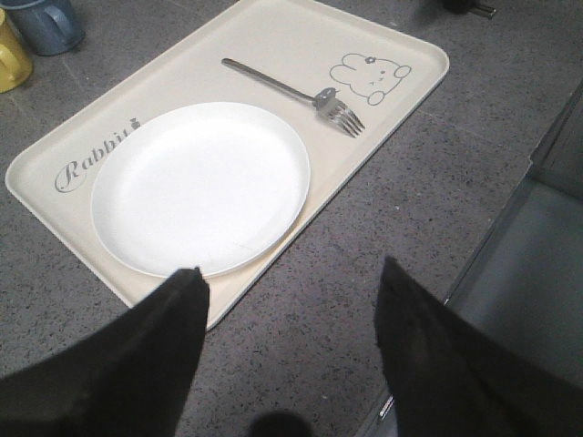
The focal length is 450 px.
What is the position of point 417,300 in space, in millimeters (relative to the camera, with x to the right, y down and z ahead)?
(27, 22, 98)

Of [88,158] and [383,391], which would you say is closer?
[383,391]

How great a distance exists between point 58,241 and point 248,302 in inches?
6.87

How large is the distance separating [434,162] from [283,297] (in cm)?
17.6

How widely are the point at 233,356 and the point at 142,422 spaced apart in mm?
234

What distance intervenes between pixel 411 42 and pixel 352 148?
153 millimetres

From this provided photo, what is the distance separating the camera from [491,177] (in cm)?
37.3

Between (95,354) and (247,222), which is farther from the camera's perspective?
(247,222)

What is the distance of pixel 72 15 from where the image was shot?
516mm

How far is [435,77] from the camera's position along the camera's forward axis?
1.463 feet

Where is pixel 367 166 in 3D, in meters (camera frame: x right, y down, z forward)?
(0.066, -0.028, 0.393)

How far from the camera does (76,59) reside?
529mm

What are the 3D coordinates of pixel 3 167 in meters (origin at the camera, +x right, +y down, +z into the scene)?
(-0.278, -0.029, 0.434)

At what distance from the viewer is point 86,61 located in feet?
1.721

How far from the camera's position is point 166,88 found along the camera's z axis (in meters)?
0.479

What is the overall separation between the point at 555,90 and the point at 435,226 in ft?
0.644

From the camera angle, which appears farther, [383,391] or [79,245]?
[79,245]

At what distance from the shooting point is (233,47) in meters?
0.510

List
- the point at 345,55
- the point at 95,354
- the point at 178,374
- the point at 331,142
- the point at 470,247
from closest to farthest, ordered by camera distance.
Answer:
the point at 95,354 → the point at 178,374 → the point at 470,247 → the point at 331,142 → the point at 345,55

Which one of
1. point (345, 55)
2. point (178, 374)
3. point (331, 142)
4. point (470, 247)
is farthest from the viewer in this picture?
point (345, 55)

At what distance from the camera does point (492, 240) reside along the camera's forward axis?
367 millimetres

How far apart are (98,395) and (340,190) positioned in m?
0.322

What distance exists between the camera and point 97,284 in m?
0.349
